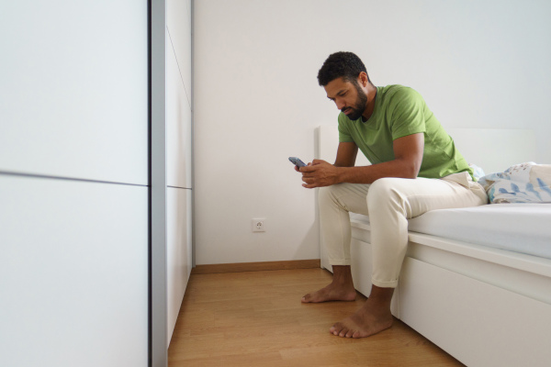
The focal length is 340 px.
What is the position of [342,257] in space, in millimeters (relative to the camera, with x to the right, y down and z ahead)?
(301, 330, 1511)

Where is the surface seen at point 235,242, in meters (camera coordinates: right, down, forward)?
(-0.25, 0.38, 2.15)

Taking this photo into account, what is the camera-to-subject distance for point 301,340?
110 cm

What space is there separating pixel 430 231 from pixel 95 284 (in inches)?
40.6

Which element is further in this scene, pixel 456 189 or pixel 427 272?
pixel 456 189

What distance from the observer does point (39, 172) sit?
0.34 meters

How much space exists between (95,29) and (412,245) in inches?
44.2

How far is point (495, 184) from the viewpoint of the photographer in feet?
4.43

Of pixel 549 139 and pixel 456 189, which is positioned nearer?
pixel 456 189

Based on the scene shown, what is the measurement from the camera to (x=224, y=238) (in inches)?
84.3

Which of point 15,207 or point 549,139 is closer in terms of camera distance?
point 15,207

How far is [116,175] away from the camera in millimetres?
622

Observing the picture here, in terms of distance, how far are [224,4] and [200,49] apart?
1.11 feet

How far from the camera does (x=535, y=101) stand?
2.66m

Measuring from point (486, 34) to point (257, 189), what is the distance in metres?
2.12

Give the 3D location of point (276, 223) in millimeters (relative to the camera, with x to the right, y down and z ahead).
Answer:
(9, 260, 2201)

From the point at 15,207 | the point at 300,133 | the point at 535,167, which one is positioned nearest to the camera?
the point at 15,207

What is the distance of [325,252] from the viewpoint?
213 cm

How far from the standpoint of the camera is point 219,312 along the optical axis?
54.2 inches

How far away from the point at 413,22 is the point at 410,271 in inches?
79.8

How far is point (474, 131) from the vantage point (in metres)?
2.41

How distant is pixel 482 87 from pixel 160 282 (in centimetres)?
269

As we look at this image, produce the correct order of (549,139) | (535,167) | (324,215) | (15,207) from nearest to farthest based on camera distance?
1. (15,207)
2. (535,167)
3. (324,215)
4. (549,139)
